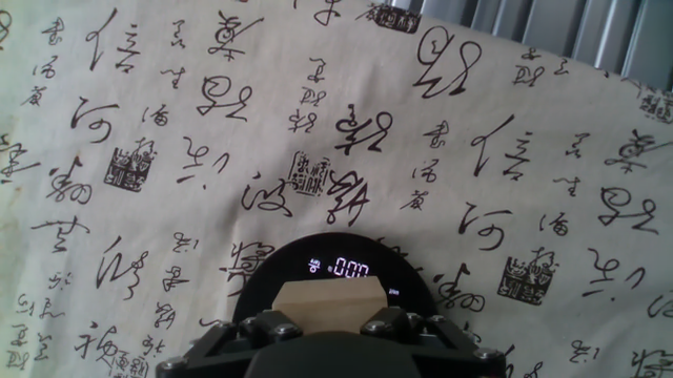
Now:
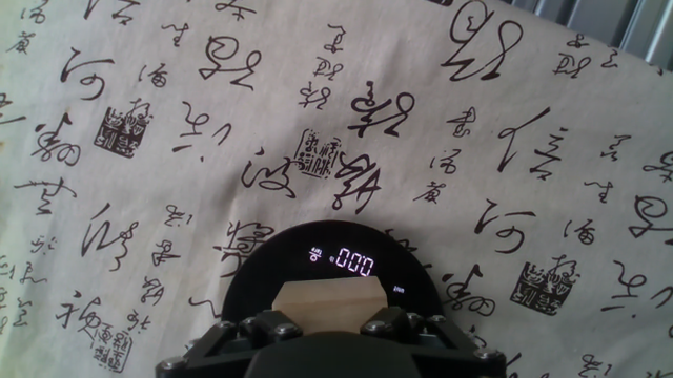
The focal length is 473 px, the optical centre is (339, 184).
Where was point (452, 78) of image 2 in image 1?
[424, 95]
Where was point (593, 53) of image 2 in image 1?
[545, 62]
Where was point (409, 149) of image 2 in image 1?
[392, 163]
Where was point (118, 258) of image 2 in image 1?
[131, 287]
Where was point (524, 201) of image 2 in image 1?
[500, 200]
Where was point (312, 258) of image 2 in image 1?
[312, 270]
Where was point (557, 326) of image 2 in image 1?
[544, 314]
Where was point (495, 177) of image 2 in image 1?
[472, 182]
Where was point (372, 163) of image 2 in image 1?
[360, 178]
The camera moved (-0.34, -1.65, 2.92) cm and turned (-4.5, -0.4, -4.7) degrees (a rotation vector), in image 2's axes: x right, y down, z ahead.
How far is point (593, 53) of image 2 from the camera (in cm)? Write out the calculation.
Match in image 1: (545, 62)
Lens distortion: small
Without the rotation = (545, 62) rotated by (4.5, 0.4, 4.7) degrees = (565, 39)
Disparity in x = 565 - 593 = -28 px
Pixels from centre = 565 - 339 = 226 px
Depth = (focal length * move right - pixels from centre * move ahead) / disparity = (473 * (-0.34) - 226 * 2.92) / (-28) = (-160.82 - 659.92) / (-28) = -820.74 / (-28) = 29.3 cm
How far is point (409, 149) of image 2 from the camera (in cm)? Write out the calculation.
Match in image 1: (392, 163)
Lens distortion: small
Without the rotation = (392, 163) rotated by (4.5, 0.4, 4.7) degrees = (399, 130)
Disparity in y = 130 - 149 = -19 px
Pixels from centre = 130 - 184 = -54 px
Depth = (focal length * move down - pixels from centre * move ahead) / disparity = (473 * (-1.65) - (-54) * 2.92) / (-19) = (-780.45 - (-157.68)) / (-19) = -622.77 / (-19) = 32.8 cm
